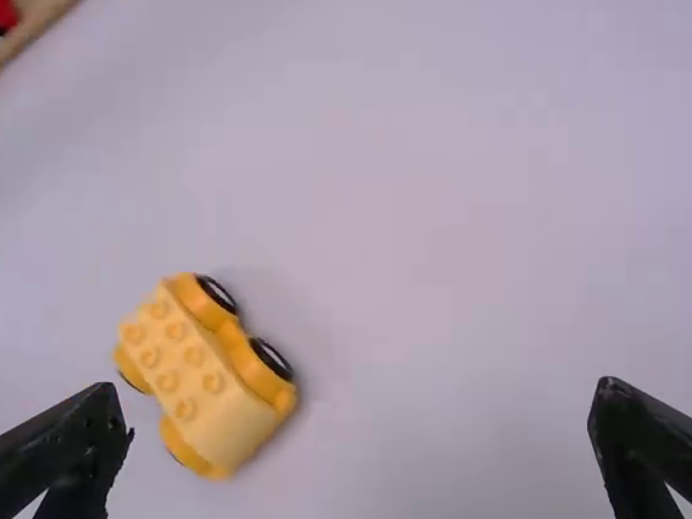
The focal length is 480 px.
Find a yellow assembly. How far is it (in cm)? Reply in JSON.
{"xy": [223, 387], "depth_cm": 20.5}
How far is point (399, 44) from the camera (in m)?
0.30
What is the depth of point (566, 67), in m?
0.27
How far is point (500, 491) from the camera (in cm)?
19.6
